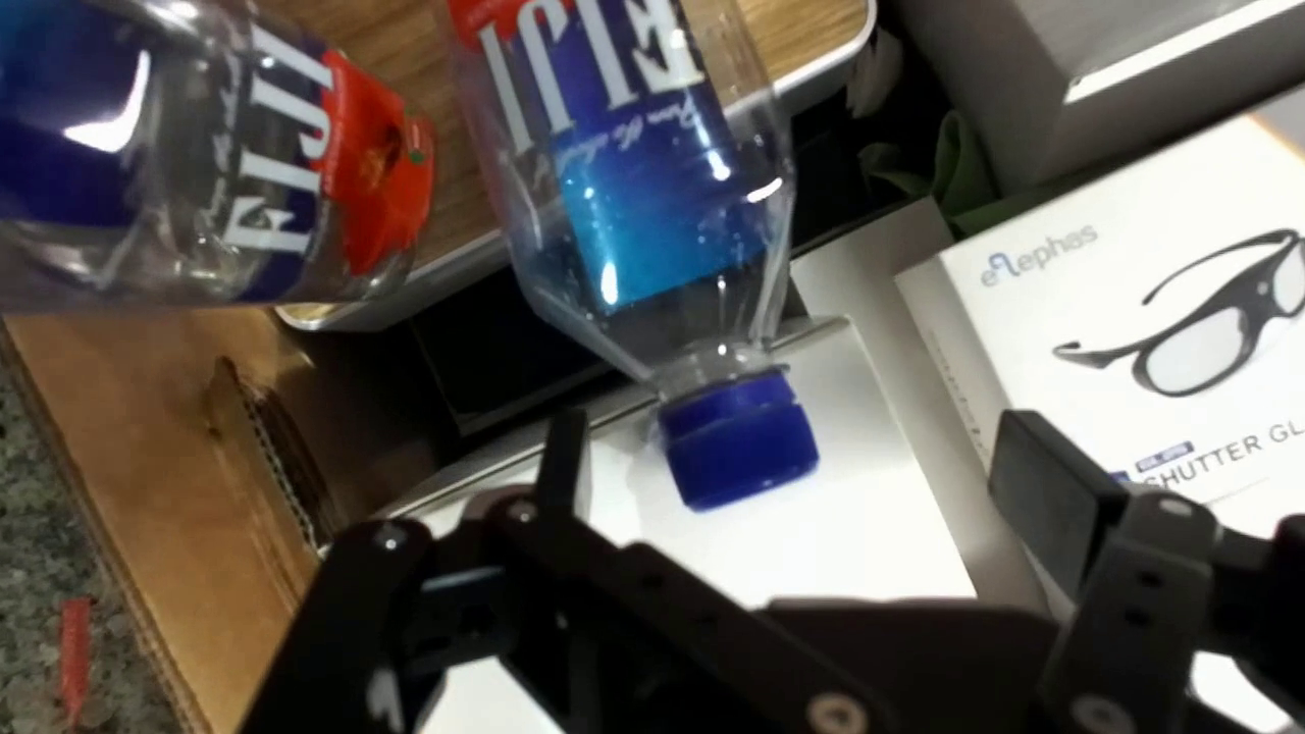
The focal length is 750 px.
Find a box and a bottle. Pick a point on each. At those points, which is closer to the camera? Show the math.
Box: at (1107, 314), depth ≈ 17.4 cm
Bottle: at (614, 88), depth ≈ 14.1 cm
Depths: 14.1 < 17.4
Closer: bottle
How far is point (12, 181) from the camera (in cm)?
9.8
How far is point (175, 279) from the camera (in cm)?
12.3
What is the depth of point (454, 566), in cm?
11.1
